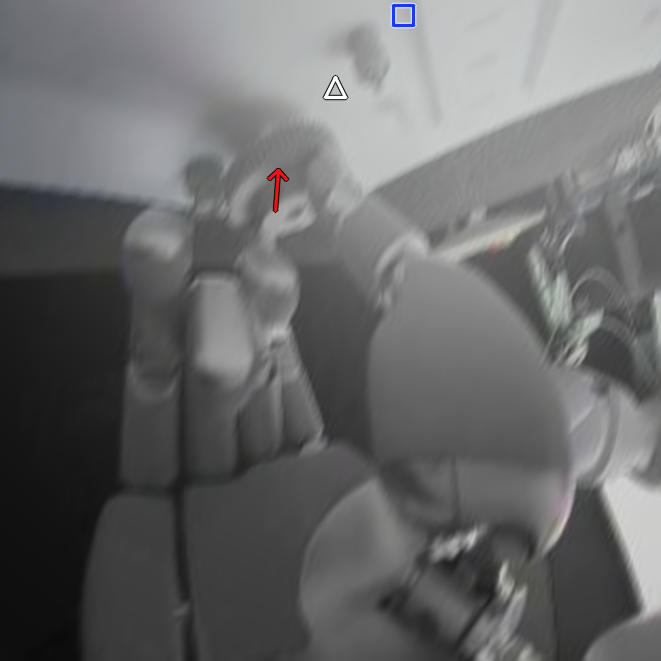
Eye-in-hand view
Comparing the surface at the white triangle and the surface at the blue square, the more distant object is the surface at the white triangle.
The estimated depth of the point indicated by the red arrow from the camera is 4.4 inches.
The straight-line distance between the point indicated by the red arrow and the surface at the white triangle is 1.7 inches.
